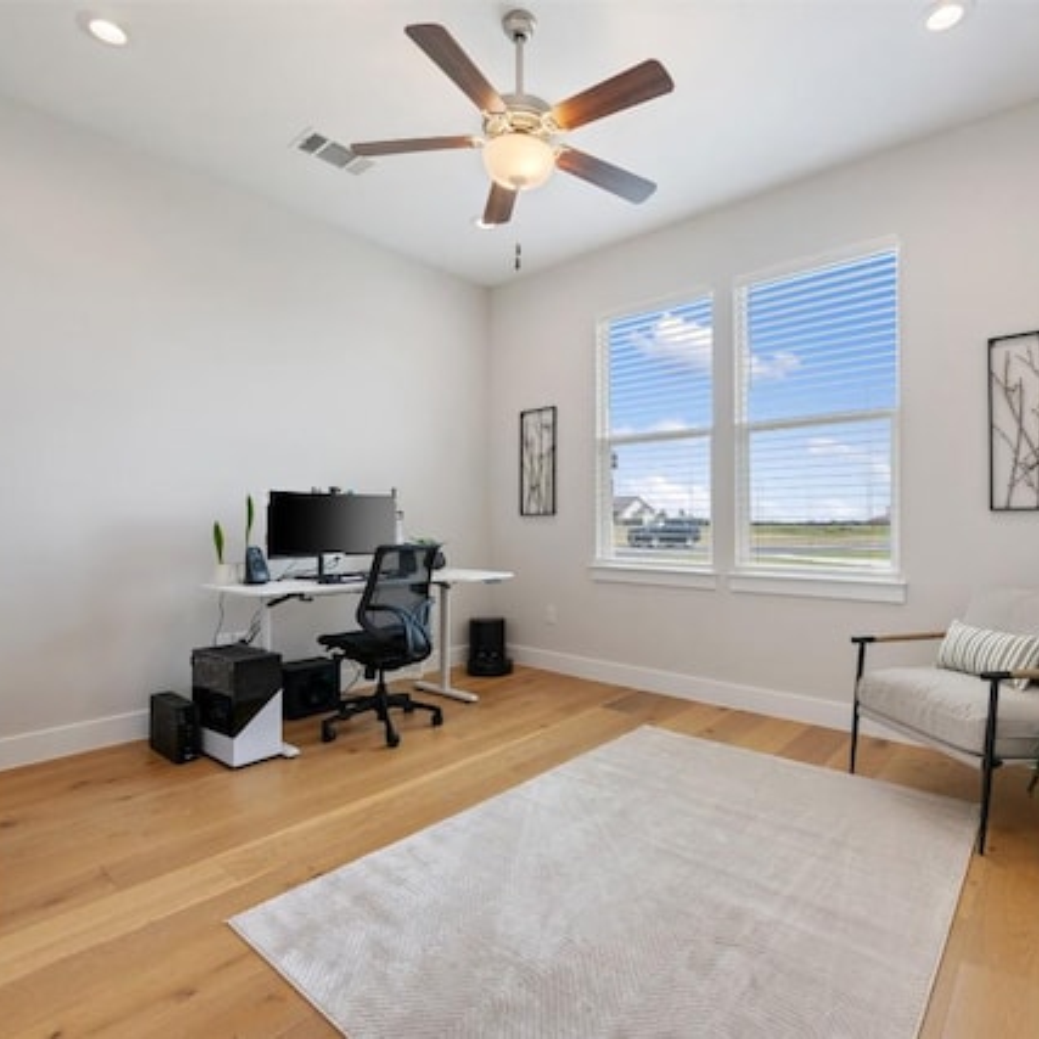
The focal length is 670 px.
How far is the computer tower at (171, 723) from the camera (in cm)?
312.1
